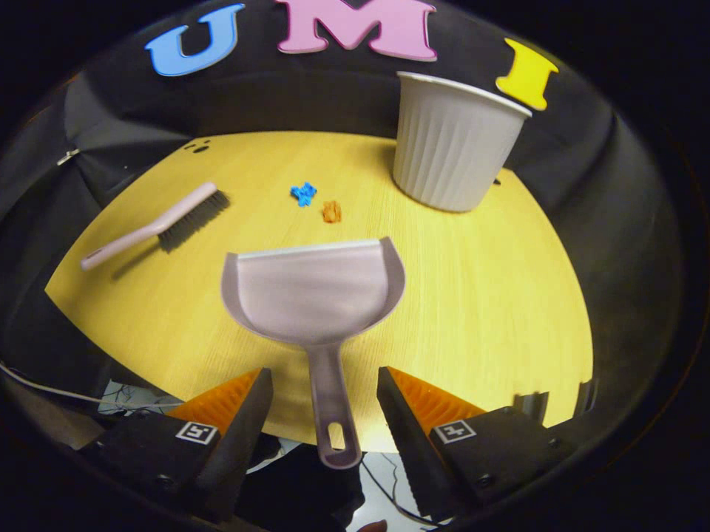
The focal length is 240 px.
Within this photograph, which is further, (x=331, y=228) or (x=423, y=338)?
(x=331, y=228)

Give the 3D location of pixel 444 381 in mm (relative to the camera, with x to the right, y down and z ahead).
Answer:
(100, 138, 213)

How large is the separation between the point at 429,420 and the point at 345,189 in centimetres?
39.3

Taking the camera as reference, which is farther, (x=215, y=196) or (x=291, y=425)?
(x=215, y=196)

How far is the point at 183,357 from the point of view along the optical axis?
0.665ft

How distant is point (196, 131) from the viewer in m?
0.535

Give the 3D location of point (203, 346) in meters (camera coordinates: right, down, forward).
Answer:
(-0.172, 0.106, 0.216)

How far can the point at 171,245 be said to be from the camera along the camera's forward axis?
29.6 cm

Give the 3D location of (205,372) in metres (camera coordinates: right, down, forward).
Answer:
(-0.161, 0.134, 0.198)

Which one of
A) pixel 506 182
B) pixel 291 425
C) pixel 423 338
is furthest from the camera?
pixel 506 182

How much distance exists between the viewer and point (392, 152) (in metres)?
0.505

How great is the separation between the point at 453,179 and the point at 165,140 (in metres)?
0.844

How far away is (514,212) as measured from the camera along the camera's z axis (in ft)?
1.357

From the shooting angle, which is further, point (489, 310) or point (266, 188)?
point (266, 188)

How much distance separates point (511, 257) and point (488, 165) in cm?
16.8

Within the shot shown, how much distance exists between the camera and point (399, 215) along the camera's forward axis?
0.359 m

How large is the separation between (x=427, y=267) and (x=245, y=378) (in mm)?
258

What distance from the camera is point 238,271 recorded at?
0.273 meters

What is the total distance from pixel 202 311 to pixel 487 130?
17.59 inches

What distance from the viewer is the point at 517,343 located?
0.790ft

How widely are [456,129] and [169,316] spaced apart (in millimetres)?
465

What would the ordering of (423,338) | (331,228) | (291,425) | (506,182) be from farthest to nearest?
(506,182) > (331,228) > (423,338) > (291,425)

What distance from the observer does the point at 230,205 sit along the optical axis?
36.4 cm
